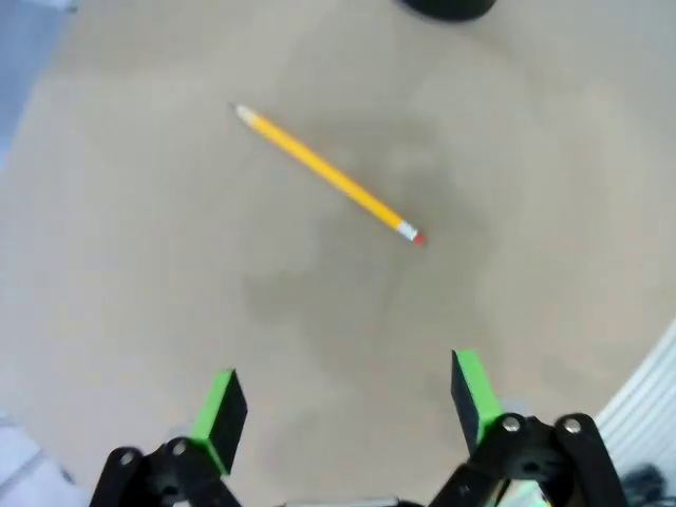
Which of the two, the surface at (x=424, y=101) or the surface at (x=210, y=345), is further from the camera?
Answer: the surface at (x=210, y=345)
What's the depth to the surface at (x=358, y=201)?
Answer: 0.248 m
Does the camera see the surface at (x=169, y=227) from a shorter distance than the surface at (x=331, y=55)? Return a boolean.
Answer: false
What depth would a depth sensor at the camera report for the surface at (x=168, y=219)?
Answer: 0.269 m
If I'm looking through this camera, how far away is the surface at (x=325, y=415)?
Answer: 0.289 m
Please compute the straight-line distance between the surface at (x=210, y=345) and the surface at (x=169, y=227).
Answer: 0.098 m
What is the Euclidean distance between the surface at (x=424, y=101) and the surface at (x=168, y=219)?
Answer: 0.202 m
